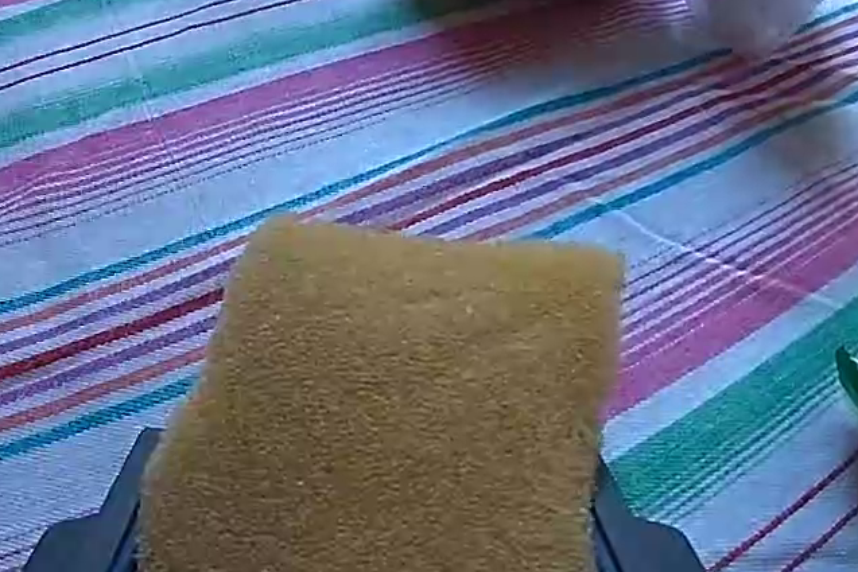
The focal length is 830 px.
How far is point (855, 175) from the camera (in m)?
0.179
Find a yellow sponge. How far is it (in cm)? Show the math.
Pixel: (376, 466)
Edges: (158, 449), (591, 488)
Apparent size = √((591 − 158)² + (488 − 449)²) = 435 px
Actual size ≈ 5.1 cm
Distance from the camera = focal length × actual size / apparent size = 830 × 5.1 / 435 = 9.7 cm
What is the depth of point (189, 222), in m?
0.164
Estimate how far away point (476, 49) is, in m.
0.206
